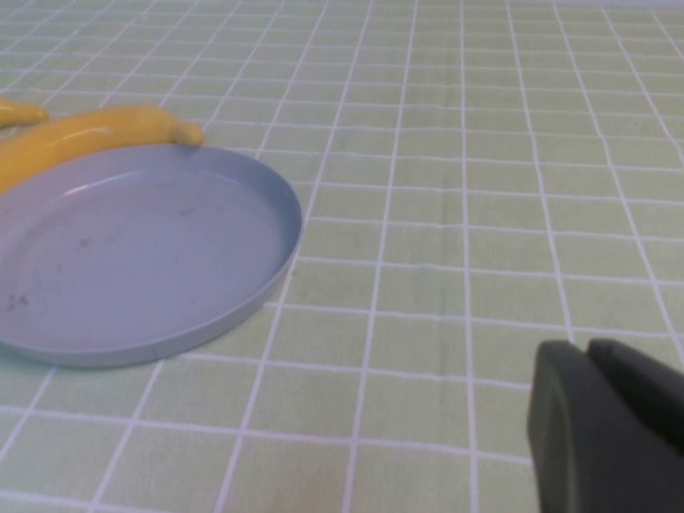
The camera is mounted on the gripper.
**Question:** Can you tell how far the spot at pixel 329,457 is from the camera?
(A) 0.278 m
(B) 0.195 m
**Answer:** (A)

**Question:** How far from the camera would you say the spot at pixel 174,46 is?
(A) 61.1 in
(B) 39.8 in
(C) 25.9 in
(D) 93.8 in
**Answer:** (C)

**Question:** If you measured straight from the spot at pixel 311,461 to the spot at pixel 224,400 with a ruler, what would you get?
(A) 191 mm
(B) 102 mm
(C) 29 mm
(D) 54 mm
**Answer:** (D)

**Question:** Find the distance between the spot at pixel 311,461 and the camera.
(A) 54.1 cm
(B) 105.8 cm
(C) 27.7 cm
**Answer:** (C)

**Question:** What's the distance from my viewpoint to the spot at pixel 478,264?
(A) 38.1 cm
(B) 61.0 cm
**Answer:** (A)

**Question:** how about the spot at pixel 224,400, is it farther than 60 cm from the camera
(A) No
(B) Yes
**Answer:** (A)

